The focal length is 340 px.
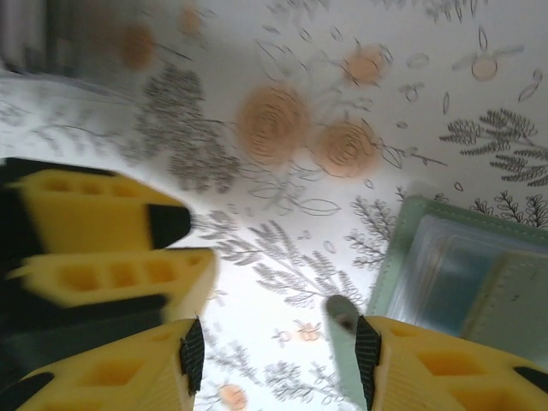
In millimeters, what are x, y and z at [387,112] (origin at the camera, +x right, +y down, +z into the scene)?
(50, -42, 151)

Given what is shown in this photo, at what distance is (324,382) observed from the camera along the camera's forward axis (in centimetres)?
17.8

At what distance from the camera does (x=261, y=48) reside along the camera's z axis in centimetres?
17.2

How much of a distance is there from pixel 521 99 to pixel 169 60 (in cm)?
17.8

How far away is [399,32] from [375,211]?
0.08 meters

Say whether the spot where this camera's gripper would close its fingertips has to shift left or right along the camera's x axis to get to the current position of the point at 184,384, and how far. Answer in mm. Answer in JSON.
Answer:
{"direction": "left", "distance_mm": 22}

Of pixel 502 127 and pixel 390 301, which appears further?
pixel 390 301

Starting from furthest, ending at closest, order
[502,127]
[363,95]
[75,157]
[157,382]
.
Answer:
[75,157] → [363,95] → [502,127] → [157,382]

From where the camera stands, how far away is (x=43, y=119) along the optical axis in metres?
0.25

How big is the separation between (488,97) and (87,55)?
0.24 m

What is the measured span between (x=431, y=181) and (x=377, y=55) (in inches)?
2.43

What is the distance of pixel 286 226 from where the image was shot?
177mm

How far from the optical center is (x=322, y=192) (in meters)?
0.17

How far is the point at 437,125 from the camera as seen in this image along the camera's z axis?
144 millimetres

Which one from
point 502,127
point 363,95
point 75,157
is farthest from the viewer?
point 75,157

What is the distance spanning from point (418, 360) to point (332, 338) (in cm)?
11.4

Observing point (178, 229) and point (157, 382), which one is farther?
point (178, 229)

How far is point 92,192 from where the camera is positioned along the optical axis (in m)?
0.13

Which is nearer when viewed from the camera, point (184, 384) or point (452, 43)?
point (184, 384)

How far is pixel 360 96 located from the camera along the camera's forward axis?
155 millimetres

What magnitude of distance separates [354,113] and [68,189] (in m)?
0.13

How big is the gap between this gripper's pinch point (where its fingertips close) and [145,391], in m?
0.04

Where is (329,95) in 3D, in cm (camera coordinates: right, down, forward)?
(2.5, -5.3, 16.1)

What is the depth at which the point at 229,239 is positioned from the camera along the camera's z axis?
19.2 cm

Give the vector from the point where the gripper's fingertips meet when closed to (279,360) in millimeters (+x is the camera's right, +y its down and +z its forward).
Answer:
(1, 52, 94)

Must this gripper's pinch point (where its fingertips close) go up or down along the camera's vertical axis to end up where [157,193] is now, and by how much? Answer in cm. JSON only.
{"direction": "up", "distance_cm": 4.0}

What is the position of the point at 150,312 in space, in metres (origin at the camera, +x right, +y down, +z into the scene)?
(-0.035, 0.029, 0.091)
